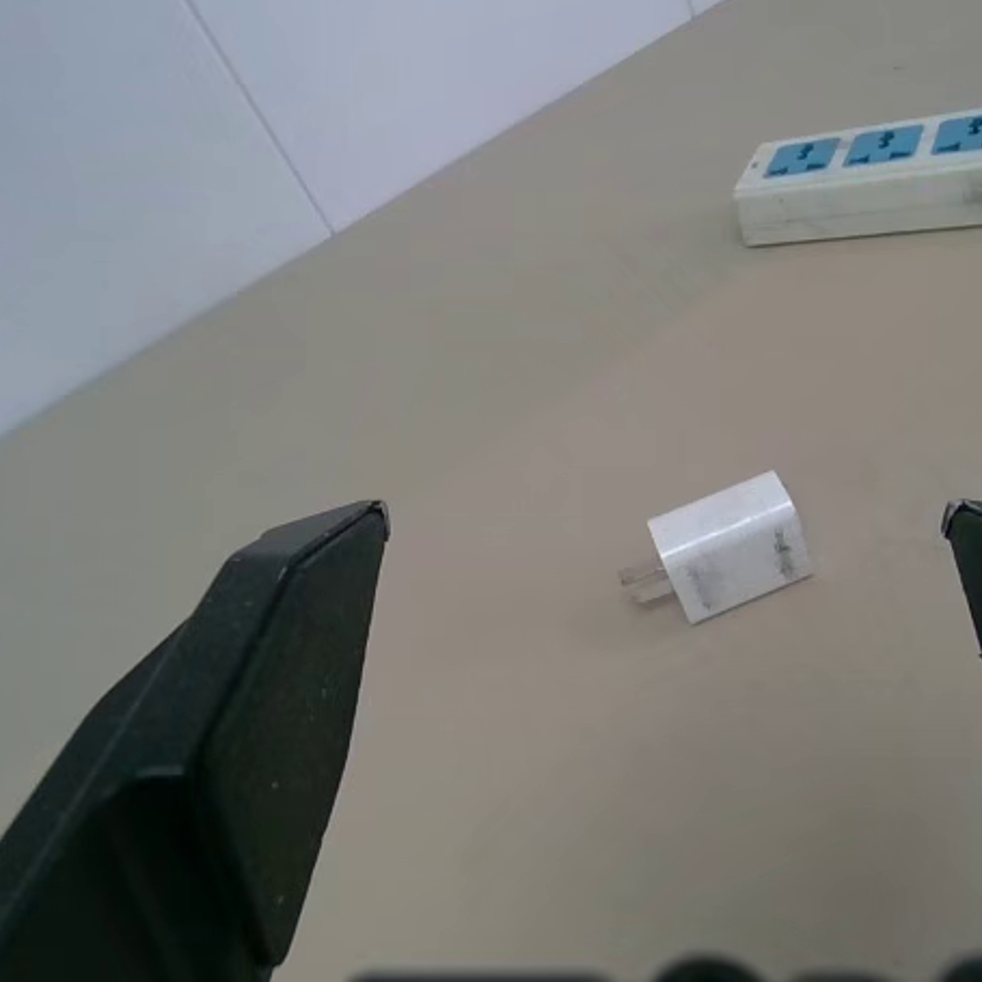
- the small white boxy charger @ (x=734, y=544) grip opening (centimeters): 3
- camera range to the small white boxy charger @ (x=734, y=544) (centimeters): 25
